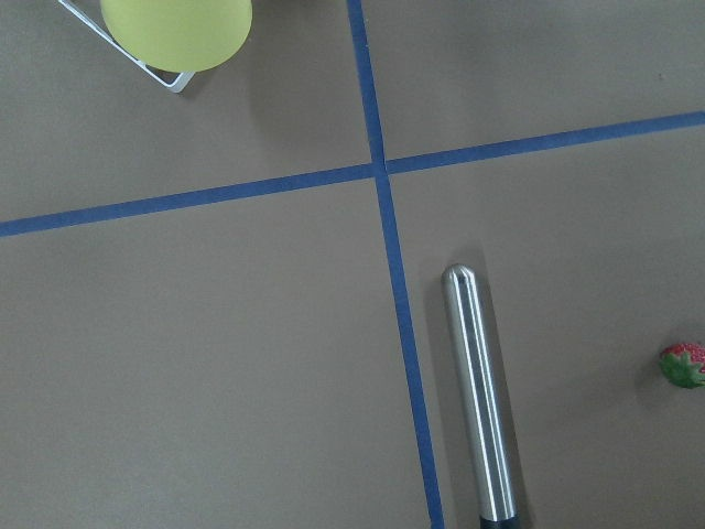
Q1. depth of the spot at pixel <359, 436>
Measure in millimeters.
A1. roughly 358 mm

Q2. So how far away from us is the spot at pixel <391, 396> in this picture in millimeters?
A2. roughly 357 mm

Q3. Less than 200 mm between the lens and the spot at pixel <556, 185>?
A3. no

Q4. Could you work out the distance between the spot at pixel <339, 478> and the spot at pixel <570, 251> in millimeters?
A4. roughly 226 mm

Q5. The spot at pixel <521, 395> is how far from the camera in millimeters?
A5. roughly 360 mm

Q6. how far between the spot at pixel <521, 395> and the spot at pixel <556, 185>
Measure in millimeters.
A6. roughly 148 mm

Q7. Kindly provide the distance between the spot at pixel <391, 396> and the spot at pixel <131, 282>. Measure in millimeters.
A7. roughly 195 mm

